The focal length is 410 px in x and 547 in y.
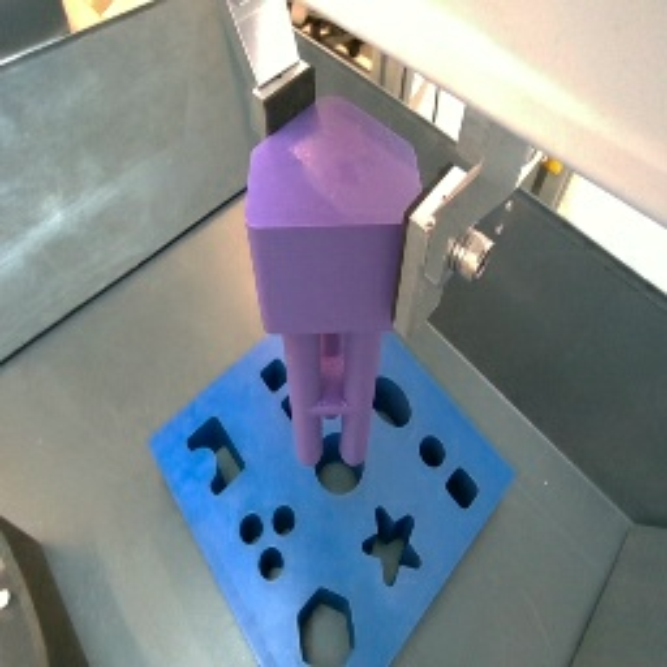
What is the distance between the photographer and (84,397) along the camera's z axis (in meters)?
0.428

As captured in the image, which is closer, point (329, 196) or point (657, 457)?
point (329, 196)

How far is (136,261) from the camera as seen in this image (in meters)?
0.509

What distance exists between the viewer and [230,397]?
376 mm

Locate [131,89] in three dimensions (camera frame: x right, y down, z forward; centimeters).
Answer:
(-22.7, -21.3, 47.1)

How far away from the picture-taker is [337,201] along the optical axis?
0.386ft

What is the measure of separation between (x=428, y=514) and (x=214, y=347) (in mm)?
266

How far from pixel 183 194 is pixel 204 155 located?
50mm

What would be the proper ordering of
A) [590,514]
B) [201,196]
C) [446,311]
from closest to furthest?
[590,514] → [446,311] → [201,196]

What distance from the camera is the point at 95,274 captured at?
48.4 centimetres

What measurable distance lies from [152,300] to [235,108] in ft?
0.776

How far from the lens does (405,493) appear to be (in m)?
0.339

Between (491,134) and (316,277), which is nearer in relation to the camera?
(491,134)

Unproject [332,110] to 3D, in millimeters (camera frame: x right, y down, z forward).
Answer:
(2, -57, 139)

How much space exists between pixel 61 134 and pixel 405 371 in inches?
16.11

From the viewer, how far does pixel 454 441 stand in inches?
14.24

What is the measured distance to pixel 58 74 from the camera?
0.418 m

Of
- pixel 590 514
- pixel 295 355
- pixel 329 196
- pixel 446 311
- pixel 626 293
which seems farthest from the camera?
pixel 446 311

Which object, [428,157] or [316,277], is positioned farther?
[428,157]

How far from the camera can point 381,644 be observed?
28.9 cm

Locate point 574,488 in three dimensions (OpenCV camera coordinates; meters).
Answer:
(0.244, 0.115, 0.396)

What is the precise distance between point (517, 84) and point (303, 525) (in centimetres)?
30.2

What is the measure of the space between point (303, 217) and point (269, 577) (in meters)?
0.289
